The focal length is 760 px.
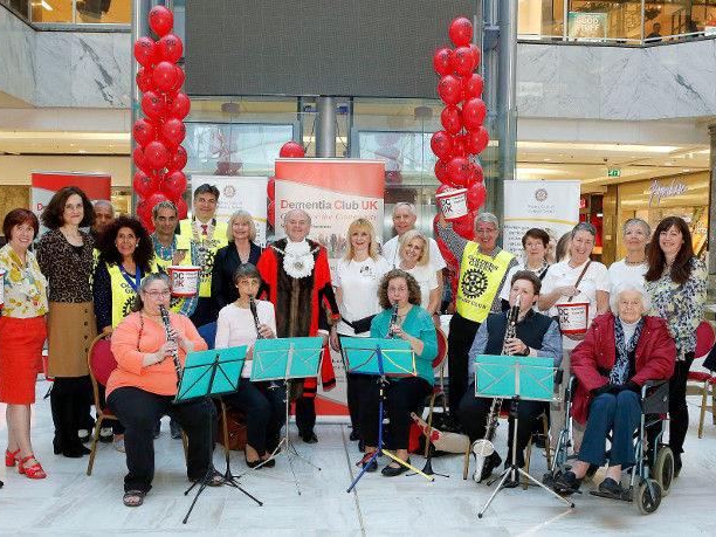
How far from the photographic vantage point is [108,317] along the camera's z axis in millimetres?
4755

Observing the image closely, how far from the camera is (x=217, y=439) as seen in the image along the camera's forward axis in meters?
4.99

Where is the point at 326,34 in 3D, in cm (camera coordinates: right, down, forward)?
(-32, -245, 797)

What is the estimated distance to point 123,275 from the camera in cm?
470

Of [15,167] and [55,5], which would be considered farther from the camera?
[15,167]

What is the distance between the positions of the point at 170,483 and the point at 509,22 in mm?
6441

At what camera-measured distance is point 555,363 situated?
14.4 ft

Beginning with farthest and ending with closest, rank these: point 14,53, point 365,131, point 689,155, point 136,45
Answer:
point 689,155 > point 14,53 > point 365,131 > point 136,45

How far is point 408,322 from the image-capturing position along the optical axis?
4761 mm

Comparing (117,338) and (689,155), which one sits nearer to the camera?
(117,338)

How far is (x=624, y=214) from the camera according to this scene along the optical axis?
21.7 metres

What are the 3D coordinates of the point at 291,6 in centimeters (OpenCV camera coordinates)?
(-69, -272, 792)

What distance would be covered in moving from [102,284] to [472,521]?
2.62 meters

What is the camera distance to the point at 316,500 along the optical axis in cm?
413

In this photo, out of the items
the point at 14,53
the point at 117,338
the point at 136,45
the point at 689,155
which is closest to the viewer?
the point at 117,338

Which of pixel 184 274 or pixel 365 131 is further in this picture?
pixel 365 131

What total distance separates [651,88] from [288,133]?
7719mm

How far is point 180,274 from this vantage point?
4464 mm

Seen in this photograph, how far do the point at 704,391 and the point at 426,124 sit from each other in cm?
426

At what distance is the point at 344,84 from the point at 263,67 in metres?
0.86

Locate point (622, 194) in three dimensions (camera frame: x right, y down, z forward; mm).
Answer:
(7585, -2110, 21774)

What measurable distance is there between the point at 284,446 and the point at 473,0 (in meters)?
5.42

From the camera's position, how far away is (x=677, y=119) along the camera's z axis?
43.7 ft
